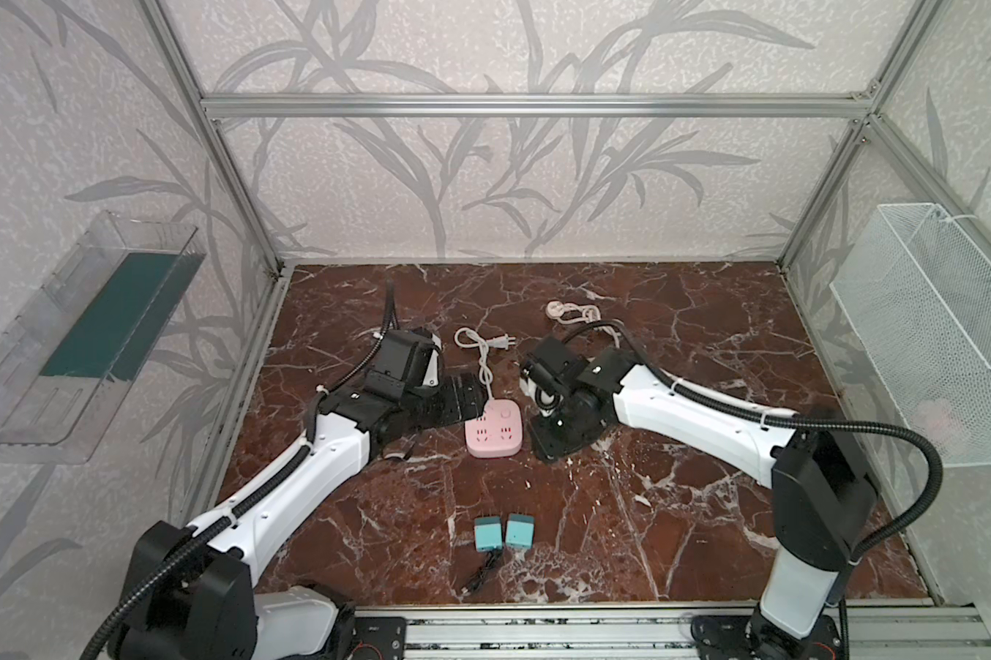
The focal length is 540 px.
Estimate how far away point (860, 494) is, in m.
0.49
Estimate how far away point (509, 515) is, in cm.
85.5
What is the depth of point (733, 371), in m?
1.06
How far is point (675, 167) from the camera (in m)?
1.10
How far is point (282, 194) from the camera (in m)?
1.14
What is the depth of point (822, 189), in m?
1.11
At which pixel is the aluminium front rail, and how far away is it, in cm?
(895, 645), 76.9 cm
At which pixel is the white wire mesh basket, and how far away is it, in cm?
(985, 396), 62.5 cm
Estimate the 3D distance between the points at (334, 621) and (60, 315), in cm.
51.9
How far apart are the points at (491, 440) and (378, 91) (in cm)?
65.0
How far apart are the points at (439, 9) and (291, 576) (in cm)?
91.7
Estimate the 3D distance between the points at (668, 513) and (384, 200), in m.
0.83
